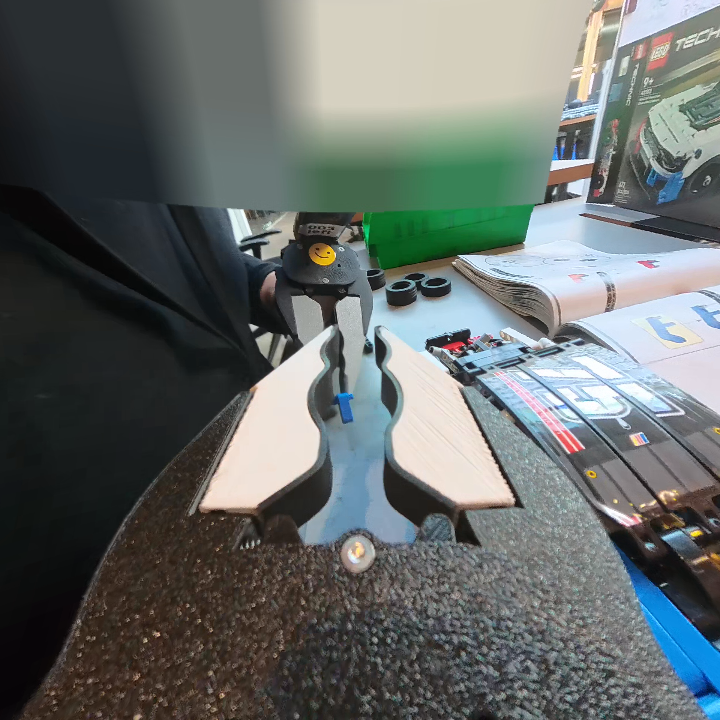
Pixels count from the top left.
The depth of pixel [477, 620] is 44 millimeters.
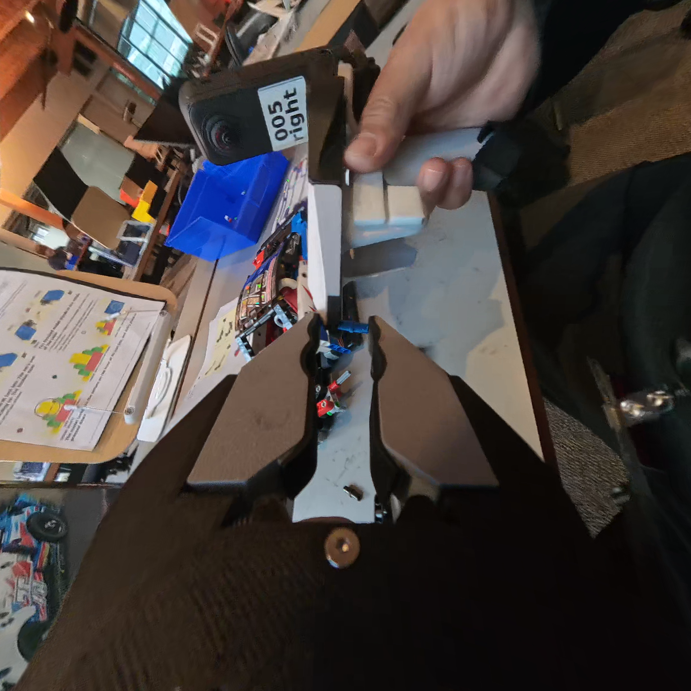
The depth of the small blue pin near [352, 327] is 143 millimeters.
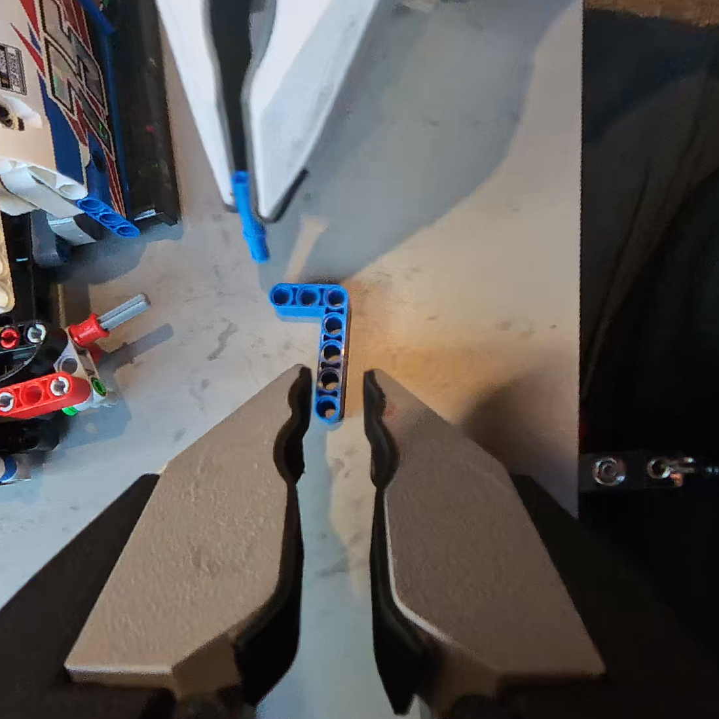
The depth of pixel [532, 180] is 166 millimeters.
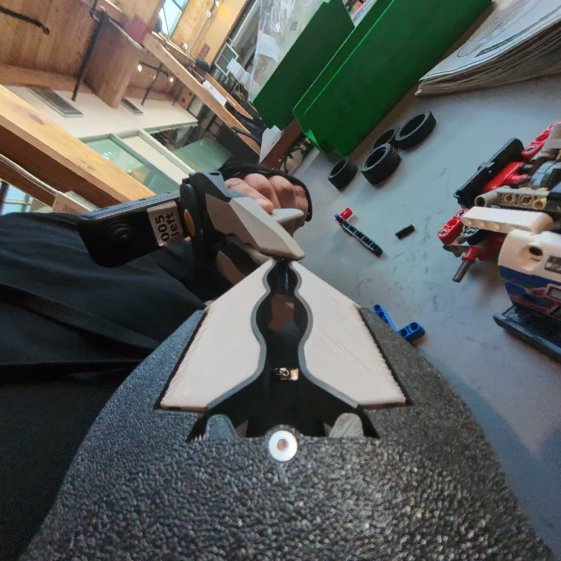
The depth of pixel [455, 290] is 163 millimeters.
